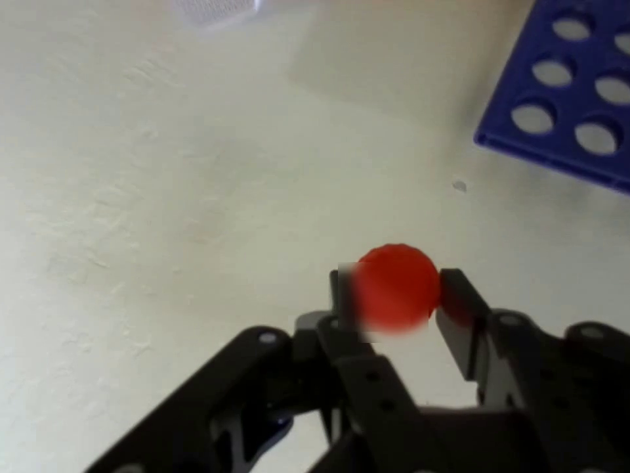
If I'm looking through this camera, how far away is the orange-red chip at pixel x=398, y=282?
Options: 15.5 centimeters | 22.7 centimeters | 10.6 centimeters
15.5 centimeters
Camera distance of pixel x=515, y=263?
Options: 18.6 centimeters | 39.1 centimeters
39.1 centimeters
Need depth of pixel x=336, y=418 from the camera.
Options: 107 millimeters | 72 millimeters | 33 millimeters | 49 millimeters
107 millimeters
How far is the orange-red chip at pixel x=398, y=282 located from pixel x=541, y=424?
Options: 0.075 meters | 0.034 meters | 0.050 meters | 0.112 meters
0.075 meters
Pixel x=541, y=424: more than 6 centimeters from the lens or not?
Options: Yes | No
Yes
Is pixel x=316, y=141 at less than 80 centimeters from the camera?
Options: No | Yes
Yes
